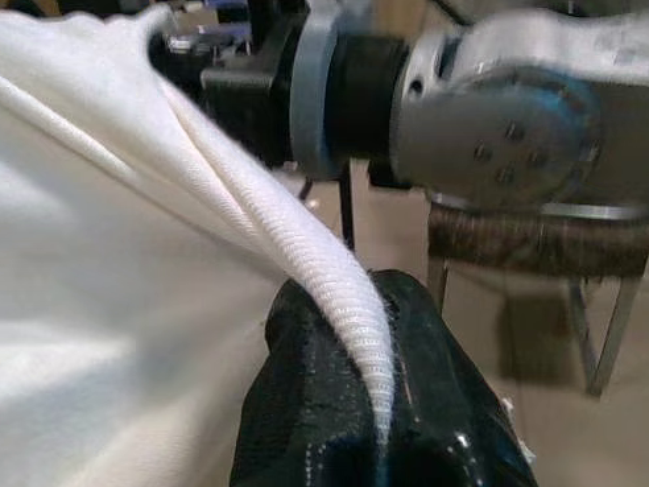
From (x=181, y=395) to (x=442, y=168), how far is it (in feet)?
0.402

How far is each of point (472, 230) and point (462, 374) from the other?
97.1cm

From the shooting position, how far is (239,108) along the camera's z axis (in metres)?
0.189

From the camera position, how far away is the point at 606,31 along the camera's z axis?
0.167 meters

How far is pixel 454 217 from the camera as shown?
3.294ft

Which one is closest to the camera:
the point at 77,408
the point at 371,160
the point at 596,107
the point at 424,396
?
the point at 424,396

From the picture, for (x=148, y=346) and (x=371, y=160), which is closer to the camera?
(x=148, y=346)

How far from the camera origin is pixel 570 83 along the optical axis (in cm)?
16.1

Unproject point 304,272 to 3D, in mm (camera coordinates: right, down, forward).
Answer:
(-3, 4, 75)

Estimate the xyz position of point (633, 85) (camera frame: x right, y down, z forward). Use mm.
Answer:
(90, -46, 157)

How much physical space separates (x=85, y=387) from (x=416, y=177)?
13.2 centimetres

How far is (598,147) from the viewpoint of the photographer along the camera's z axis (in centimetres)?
17.1

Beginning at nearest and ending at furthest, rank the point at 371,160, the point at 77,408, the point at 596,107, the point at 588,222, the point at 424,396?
the point at 424,396 → the point at 77,408 → the point at 596,107 → the point at 371,160 → the point at 588,222

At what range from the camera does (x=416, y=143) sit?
0.183m

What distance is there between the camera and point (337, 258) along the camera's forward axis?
77 millimetres

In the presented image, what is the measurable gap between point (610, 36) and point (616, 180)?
0.148 feet

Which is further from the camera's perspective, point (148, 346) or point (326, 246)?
point (148, 346)

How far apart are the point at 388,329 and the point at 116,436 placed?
2.43 inches

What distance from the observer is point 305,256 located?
77 mm

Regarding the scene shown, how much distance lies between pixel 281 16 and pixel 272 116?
39mm

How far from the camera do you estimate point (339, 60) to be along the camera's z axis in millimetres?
187

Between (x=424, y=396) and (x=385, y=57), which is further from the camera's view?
(x=385, y=57)

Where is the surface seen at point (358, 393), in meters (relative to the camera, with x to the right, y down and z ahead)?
(0.004, 0.017, 0.062)
